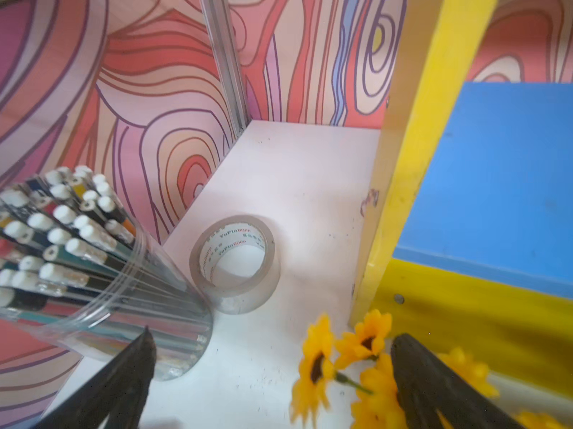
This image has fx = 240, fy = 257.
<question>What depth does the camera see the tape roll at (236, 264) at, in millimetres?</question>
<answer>~305 mm</answer>
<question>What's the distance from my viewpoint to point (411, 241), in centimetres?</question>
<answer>~13.9 cm</answer>
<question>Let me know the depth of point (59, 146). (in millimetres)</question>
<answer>~235 mm</answer>
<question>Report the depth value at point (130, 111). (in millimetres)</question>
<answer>~304 mm</answer>
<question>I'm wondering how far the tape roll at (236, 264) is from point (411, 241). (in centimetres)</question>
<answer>~21.8 cm</answer>
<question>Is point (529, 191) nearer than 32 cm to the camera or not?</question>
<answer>Yes</answer>
